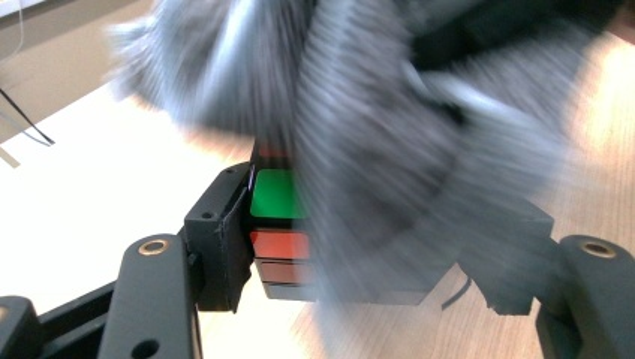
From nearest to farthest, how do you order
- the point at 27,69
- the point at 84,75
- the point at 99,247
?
the point at 99,247
the point at 27,69
the point at 84,75

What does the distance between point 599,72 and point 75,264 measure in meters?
0.480

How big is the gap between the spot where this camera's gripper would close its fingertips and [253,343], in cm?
12.6

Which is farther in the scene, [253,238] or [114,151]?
[114,151]

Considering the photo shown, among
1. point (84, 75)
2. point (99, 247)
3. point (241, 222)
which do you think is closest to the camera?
point (241, 222)

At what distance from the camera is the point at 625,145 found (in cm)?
23.1

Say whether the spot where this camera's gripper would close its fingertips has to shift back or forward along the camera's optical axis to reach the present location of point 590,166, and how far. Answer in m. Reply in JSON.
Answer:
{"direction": "forward", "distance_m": 0.113}

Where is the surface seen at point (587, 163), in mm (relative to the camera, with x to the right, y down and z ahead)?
(191, -11, 227)

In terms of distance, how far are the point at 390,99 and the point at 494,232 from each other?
40 mm

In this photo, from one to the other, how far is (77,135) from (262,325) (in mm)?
380

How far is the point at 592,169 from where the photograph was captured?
0.729ft

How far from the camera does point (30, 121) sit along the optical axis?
1.223 metres

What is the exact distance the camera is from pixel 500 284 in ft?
0.250

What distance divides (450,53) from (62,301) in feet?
0.954

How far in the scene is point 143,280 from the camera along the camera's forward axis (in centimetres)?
6.0

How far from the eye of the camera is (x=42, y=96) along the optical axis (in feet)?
4.077

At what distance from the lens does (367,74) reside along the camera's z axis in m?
0.081

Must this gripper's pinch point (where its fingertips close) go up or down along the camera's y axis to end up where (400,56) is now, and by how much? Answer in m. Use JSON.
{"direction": "up", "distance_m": 0.031}

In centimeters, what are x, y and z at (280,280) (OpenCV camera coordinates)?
(-1.2, 3.4, 11.1)

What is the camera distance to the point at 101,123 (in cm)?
42.1

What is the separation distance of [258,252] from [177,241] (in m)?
0.026

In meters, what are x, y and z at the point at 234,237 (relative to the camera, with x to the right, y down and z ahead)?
(-0.020, 0.014, 0.079)

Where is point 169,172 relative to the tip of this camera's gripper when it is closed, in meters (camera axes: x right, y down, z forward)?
(-0.153, -0.009, 0.204)

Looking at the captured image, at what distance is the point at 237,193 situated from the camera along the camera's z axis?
8.6 centimetres

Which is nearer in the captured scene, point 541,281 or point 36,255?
point 541,281

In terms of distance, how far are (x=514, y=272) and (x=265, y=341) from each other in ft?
0.493

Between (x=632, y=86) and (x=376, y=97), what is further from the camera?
(x=632, y=86)
